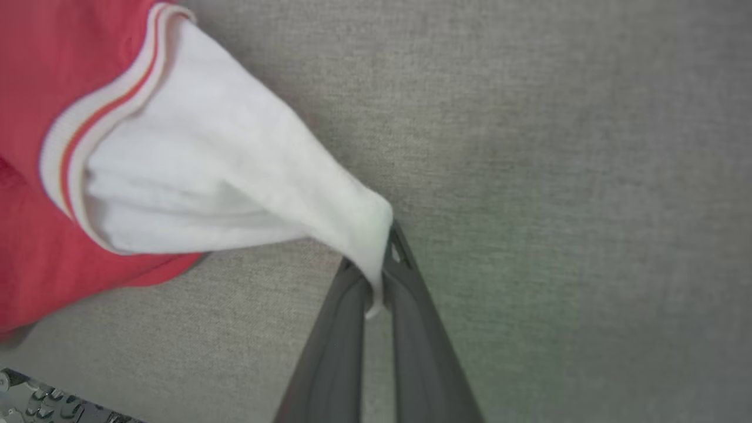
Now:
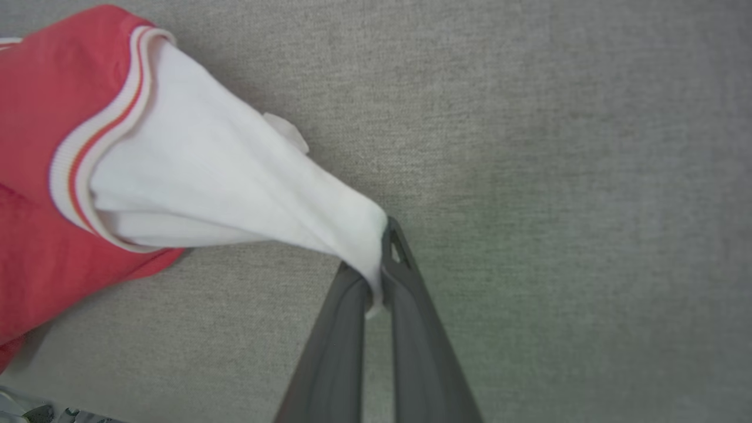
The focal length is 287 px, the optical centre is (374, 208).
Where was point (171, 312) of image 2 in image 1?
[173, 321]
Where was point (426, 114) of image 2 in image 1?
[468, 160]
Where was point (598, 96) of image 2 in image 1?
[650, 166]
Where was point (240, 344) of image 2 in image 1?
[243, 362]
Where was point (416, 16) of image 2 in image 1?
[472, 49]
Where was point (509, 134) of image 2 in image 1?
[552, 193]
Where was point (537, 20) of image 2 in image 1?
[600, 74]
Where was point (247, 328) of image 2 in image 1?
[252, 347]
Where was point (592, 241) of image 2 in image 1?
[616, 311]
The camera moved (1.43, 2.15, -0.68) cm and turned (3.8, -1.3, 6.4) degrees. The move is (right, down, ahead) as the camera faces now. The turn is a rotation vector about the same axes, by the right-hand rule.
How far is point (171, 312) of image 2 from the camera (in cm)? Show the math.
Match in image 1: (173, 321)
Lens distortion: small
Without the rotation = (173, 321) rotated by (-3.8, 1.3, -6.4) degrees = (191, 364)
Disparity in y = 364 - 312 = 52 px
Pixels from centre = 364 - 208 = 156 px
Depth = (focal length * move down - pixels from centre * move ahead) / disparity = (287 * 2.15 - 156 * (-0.68)) / 52 = (617.05 - (-106.08)) / 52 = 723.13 / 52 = 13.9 cm
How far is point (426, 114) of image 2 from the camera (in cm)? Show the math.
Match in image 1: (468, 160)
Lens distortion: small
Without the rotation = (468, 160) rotated by (-3.8, 1.3, -6.4) degrees = (469, 169)
Disparity in y = 169 - 114 = 55 px
Pixels from centre = 169 - 208 = -39 px
Depth = (focal length * move down - pixels from centre * move ahead) / disparity = (287 * 2.15 - (-39) * (-0.68)) / 55 = (617.05 - 26.52) / 55 = 590.53 / 55 = 10.7 cm
